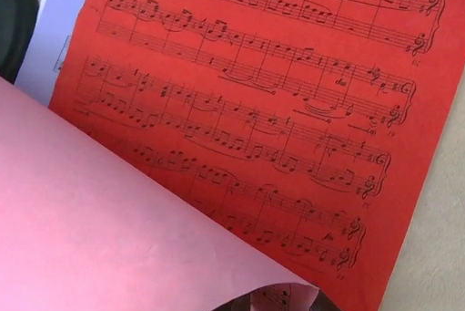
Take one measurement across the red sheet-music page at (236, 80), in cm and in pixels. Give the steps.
Real span ≈ 21.0 cm
Endpoints: (76, 24), (433, 150)
Span in pixels = sqrt((433 - 76)^2 + (150 - 24)^2) = 379 px
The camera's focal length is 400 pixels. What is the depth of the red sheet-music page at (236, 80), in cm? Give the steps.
Depth = focal length * real span / span in pixels = 400 * 21.0 / 379 = 22.2 cm
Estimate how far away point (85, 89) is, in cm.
22.4
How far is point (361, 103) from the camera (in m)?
0.20
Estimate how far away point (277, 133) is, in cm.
20.7
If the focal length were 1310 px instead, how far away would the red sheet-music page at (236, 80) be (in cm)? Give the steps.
Depth = focal length * real span / span in pixels = 1310 * 21.0 / 379 = 72.6 cm
